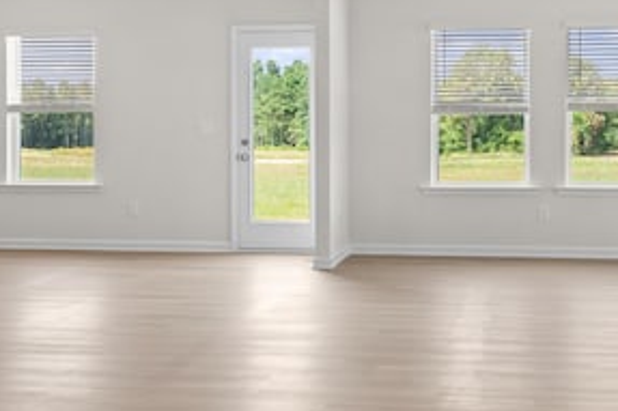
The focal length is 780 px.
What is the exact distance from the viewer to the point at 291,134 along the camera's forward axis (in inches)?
302

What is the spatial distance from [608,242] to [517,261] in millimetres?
874

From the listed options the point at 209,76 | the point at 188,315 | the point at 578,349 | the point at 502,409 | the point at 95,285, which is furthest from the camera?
the point at 209,76

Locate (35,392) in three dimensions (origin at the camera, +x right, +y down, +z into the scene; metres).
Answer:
(-1.21, 0.83, 3.88)

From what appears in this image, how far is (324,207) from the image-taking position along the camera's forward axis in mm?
6801

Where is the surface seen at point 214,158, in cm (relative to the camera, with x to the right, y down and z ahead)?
(-89, -47, 778)

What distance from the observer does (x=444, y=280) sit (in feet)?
20.0

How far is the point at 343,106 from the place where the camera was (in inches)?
282

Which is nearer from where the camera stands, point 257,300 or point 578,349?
point 578,349

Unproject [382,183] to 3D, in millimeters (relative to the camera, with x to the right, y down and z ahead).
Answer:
(702, -207, 7422)

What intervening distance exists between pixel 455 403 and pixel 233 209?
4.65m

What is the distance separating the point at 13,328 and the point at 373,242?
3.35 metres

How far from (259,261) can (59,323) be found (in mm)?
2336

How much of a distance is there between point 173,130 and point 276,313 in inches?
125

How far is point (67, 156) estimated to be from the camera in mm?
8232

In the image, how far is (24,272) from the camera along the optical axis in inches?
276

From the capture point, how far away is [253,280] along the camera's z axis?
639cm

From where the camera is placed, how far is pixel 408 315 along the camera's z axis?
5.03m

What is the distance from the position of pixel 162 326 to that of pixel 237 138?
119 inches

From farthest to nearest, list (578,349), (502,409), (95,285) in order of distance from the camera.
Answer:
(95,285) → (578,349) → (502,409)

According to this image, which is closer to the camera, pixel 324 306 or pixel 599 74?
pixel 324 306

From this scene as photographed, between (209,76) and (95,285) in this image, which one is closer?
(95,285)

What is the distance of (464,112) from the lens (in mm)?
7198
